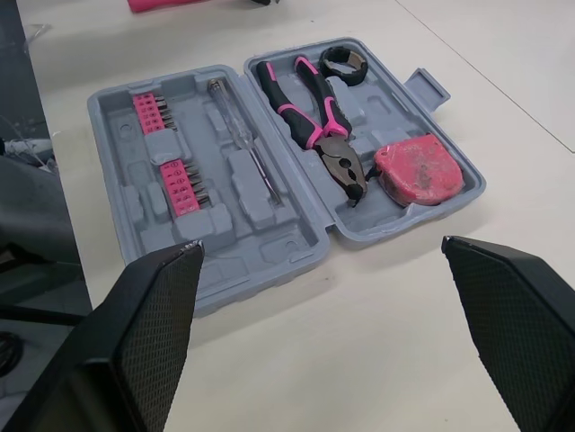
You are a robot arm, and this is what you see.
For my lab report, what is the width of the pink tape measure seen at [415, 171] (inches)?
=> around 2.3 in
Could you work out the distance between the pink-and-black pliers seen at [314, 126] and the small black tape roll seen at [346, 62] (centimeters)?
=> around 10.9 cm
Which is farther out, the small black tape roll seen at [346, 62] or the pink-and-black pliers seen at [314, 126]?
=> the small black tape roll
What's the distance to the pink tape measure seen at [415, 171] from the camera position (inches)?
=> around 10.0 in
